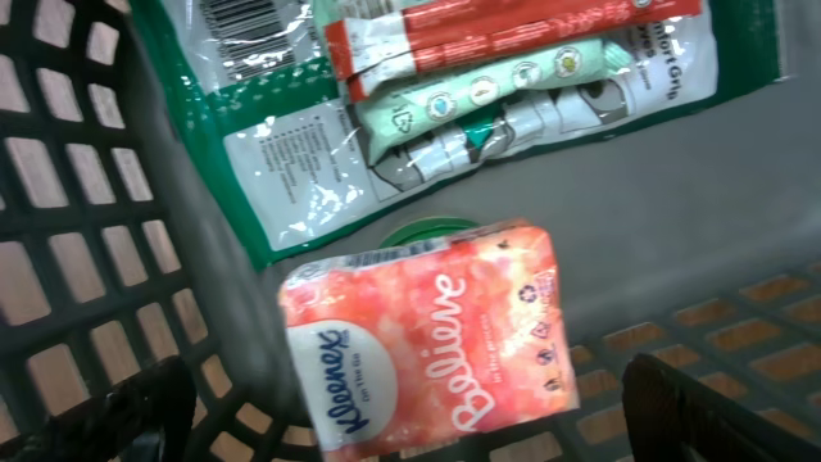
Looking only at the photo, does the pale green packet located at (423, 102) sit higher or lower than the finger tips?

higher

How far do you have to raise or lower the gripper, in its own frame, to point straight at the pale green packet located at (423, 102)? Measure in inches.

1.7 inches up

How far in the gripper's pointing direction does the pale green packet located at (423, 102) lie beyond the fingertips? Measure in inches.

4.5 inches

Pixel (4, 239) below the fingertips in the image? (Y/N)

N

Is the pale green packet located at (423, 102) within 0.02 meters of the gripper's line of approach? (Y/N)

N

